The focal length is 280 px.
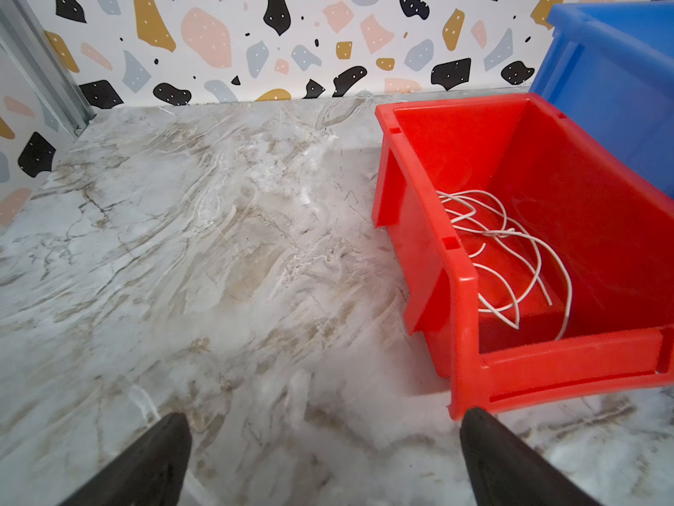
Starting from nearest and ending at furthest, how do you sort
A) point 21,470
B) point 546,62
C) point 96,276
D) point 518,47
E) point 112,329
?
point 21,470, point 112,329, point 96,276, point 546,62, point 518,47

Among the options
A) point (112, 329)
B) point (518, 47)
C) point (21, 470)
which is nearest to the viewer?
point (21, 470)

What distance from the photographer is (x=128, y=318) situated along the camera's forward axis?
18.9 cm

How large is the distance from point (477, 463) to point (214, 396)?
0.451 feet

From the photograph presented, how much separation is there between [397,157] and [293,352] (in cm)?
13.0

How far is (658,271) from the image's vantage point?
143mm

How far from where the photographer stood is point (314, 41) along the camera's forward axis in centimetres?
36.3

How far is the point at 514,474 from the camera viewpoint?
6.8 centimetres

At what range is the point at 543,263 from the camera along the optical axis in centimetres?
20.6

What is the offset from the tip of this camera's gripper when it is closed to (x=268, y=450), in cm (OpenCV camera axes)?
(-3.2, 4.4, 5.1)

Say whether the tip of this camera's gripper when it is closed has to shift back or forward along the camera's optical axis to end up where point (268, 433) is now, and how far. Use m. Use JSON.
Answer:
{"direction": "forward", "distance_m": 0.056}

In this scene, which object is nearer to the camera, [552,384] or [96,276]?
[552,384]

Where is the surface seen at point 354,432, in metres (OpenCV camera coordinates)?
(0.009, 0.091, 0.151)

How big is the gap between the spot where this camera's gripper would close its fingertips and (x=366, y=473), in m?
0.071

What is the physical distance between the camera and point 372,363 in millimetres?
175

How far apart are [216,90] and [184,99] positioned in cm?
4.5

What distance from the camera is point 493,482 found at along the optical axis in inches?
3.11

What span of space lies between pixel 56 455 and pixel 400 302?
21.4 cm

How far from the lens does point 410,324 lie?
0.179 metres

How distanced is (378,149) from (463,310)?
9.31 inches

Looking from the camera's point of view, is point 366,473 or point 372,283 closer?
point 366,473

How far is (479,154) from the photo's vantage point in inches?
9.20

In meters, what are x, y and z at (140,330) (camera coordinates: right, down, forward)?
(-0.133, 0.049, 0.184)

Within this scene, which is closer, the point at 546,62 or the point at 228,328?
the point at 228,328

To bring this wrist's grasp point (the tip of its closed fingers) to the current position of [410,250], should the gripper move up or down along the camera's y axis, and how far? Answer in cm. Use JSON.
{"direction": "up", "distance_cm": 5.5}

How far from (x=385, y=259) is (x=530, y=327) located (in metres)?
0.102

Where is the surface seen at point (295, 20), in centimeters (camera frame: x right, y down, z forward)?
(-5.0, -25.9, 34.5)
